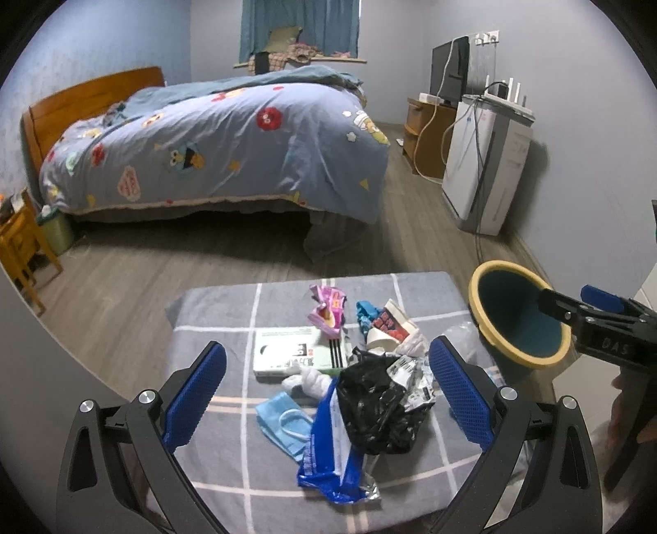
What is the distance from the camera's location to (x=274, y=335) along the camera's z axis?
352mm

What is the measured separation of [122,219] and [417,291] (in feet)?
4.201

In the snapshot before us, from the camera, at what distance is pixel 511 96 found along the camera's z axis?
2.286ft

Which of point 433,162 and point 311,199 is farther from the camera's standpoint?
point 433,162

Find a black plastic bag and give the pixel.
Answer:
(380,405)

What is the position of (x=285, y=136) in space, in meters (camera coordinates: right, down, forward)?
(-0.122, -0.380, 0.632)

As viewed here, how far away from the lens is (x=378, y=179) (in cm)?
67.2

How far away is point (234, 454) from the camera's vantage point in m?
0.234

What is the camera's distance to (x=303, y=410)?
0.883 ft

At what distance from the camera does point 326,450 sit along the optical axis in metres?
0.228

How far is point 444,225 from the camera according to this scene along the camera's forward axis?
1.062 metres

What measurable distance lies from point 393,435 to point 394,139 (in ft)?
8.585

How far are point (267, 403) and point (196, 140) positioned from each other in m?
0.782

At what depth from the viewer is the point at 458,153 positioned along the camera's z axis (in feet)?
3.353

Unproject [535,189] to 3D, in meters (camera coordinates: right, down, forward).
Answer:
(0.886, -0.350, 0.774)

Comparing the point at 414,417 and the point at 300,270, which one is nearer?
the point at 414,417

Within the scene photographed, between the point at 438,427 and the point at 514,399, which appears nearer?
the point at 514,399

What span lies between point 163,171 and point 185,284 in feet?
1.371
